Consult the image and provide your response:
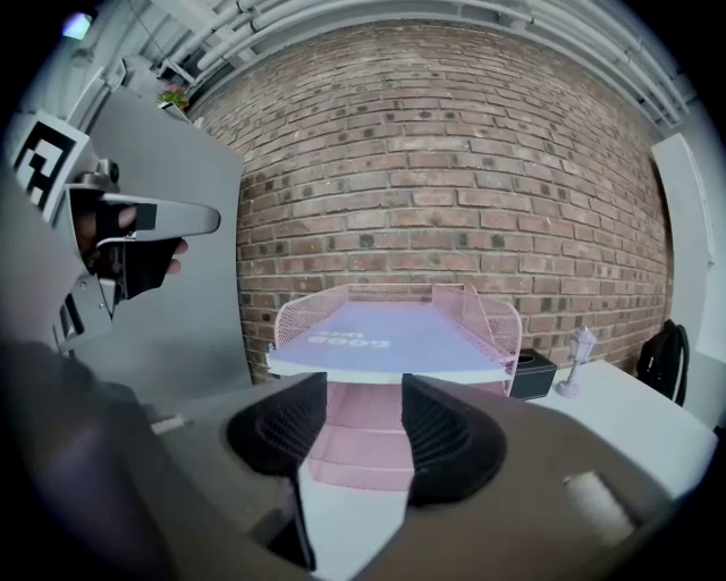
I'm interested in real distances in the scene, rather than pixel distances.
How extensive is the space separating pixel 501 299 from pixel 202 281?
841 mm

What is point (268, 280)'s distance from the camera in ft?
1.810

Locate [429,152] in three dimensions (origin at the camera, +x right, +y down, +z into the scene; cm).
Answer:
(19.2, -39.3, 39.3)

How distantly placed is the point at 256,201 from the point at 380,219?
1.526 ft

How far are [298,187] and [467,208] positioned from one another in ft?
1.679

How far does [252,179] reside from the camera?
0.528 m

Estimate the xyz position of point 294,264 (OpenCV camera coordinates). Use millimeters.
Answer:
(-216, -81, 522)

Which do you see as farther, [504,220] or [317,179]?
[317,179]

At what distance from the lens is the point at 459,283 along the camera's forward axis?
42.2 cm

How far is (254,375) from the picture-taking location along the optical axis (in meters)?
0.629

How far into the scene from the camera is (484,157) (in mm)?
357

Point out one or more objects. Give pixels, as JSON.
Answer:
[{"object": "organizer", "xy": [488, 325]}, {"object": "notebook", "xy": [390, 334]}]

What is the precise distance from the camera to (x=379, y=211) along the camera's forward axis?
0.446 metres

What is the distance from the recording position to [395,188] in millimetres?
429

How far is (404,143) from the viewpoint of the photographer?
40.4 cm

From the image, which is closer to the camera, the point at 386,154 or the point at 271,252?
the point at 386,154

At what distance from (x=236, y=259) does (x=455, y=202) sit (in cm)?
77.3

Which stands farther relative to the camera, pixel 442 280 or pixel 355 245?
pixel 355 245
